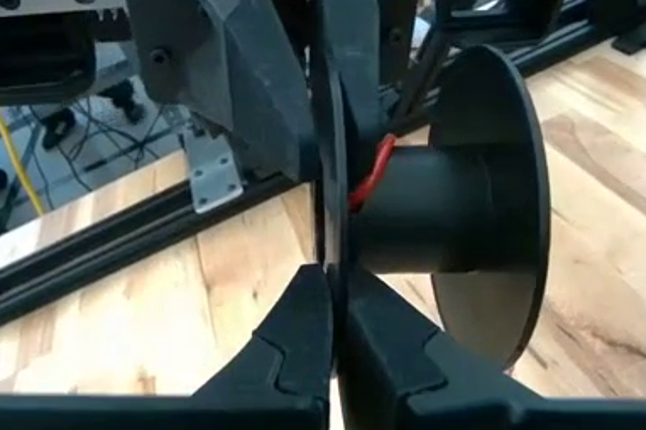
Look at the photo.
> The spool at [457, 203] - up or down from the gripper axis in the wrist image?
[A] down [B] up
B
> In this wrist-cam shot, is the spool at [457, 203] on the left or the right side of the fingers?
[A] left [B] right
B
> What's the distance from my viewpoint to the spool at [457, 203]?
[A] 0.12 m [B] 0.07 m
A
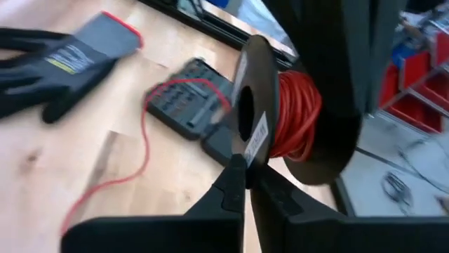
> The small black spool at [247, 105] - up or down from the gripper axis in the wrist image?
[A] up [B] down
A
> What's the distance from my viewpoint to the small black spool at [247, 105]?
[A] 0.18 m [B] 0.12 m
B
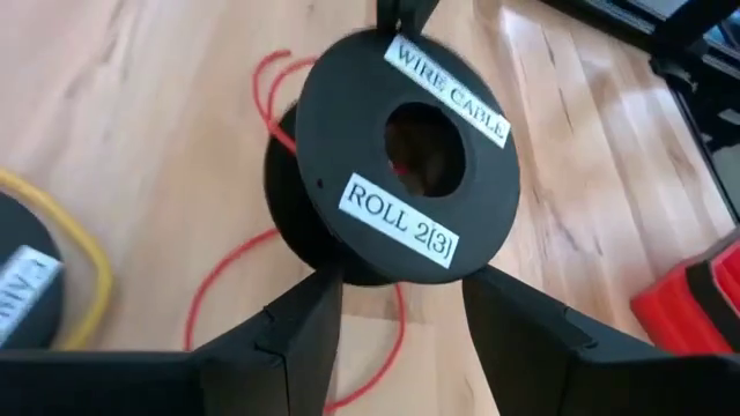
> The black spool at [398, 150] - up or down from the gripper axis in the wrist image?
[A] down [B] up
B
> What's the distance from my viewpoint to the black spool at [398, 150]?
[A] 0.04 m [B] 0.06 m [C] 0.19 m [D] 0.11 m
D
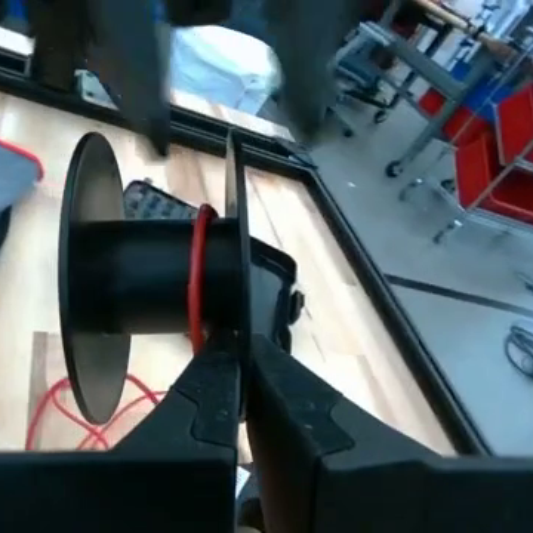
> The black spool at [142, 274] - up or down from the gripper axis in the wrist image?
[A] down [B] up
B
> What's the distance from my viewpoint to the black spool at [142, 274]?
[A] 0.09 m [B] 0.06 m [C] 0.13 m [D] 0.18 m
C
